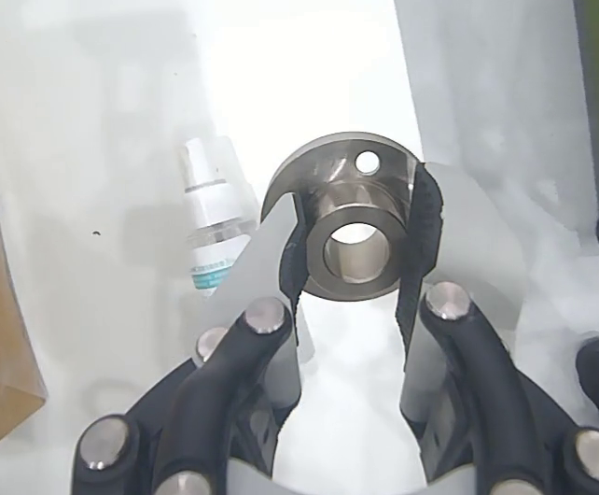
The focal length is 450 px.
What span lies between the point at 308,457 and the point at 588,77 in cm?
83.6

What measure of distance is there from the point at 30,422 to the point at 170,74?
0.227 meters

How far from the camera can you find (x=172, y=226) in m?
0.264

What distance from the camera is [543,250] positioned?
0.812 m

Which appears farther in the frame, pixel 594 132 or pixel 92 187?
pixel 594 132

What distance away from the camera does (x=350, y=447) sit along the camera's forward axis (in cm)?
27.0

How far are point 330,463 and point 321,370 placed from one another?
58 mm

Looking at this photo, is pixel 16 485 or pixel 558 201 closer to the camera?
pixel 16 485

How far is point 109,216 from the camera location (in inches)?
10.56

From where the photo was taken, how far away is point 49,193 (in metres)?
0.271

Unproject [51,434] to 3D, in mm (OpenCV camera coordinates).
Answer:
(-151, 114, 300)

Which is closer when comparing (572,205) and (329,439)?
(329,439)

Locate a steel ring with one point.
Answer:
(334, 178)

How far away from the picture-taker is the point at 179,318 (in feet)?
0.898

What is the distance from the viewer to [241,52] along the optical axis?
239 millimetres

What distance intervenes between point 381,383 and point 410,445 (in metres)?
0.042

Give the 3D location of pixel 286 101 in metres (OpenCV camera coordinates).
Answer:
(-0.009, -0.078, 0.240)

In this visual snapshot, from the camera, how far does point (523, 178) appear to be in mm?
796

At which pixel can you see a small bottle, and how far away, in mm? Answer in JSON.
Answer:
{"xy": [215, 208], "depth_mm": 235}
